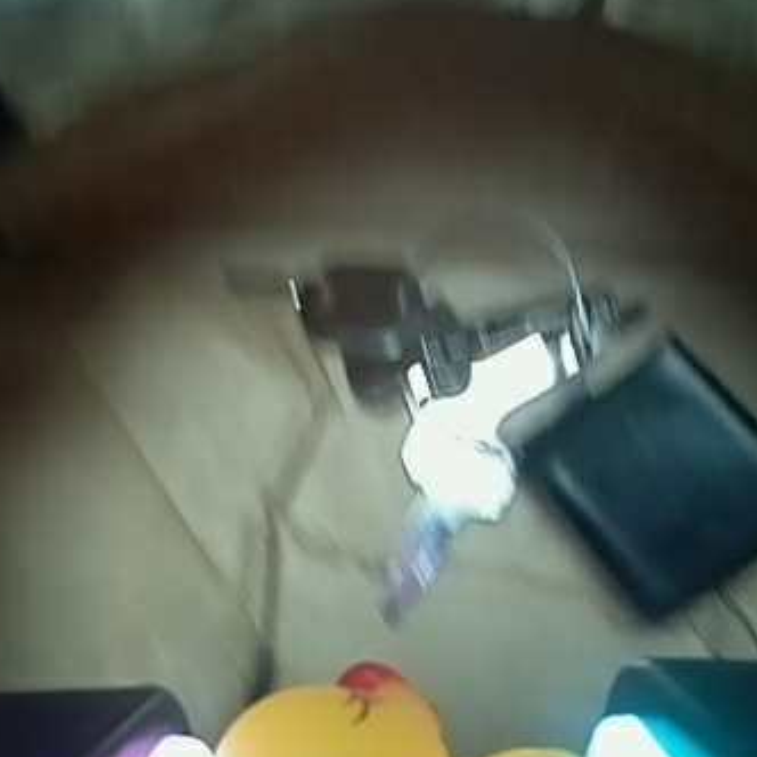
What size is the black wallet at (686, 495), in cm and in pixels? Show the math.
Real size ≈ 4.5 cm
Endpoints: (600, 395), (745, 565)
Apparent size = √((745 - 600)² + (565 - 395)²) = 223 px
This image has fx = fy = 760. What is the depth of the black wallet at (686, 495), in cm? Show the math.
Depth = focal length × real size / apparent size = 760 × 4.5 / 223 = 15.3 cm
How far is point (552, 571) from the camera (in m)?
0.179
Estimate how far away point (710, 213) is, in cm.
17.5
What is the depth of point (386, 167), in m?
0.185
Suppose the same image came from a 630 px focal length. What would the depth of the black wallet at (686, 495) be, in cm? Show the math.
Depth = focal length × real size / apparent size = 630 × 4.5 / 223 = 12.7 cm
